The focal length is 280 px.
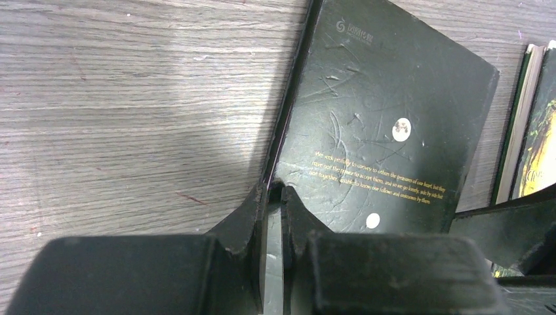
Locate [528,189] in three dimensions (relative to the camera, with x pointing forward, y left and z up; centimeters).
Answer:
(26.8, -24.1, -2.9)

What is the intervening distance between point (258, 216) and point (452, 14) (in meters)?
0.208

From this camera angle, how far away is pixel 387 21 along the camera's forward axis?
0.524 ft

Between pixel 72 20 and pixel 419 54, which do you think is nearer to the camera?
pixel 72 20

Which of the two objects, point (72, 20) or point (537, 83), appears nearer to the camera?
point (72, 20)

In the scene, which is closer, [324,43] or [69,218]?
[69,218]

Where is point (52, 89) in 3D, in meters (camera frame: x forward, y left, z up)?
(0.115, 0.092, 0.029)

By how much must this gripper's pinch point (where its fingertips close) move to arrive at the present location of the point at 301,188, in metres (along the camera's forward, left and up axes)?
(0.007, -0.015, 0.002)

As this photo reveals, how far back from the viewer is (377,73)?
0.530 ft

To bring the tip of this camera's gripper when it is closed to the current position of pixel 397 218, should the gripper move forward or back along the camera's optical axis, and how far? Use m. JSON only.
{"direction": "forward", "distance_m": 0.035}

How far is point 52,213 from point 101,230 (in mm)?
21

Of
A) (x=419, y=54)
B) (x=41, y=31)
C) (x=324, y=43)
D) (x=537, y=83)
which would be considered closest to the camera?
(x=41, y=31)

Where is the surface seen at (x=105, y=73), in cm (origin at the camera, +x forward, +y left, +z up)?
(12.2, 7.5, 3.7)

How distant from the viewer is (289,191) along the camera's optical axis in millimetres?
134

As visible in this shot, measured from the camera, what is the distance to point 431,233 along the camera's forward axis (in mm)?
199

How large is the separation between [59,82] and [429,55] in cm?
19.5

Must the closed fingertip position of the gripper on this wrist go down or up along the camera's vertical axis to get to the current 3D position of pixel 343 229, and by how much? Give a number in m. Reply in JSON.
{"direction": "down", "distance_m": 0.024}

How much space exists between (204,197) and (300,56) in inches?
3.59

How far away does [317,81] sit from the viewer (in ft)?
0.495

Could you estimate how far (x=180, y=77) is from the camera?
135 millimetres

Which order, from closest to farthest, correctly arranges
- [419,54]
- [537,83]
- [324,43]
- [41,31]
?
[41,31] < [324,43] < [419,54] < [537,83]

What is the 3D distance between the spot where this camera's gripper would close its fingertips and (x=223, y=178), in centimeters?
2.8

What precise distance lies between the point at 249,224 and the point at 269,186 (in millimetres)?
60

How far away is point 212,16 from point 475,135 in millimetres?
189

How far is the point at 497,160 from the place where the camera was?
0.862 feet

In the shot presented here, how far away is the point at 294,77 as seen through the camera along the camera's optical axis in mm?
152

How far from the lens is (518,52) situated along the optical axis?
0.806ft
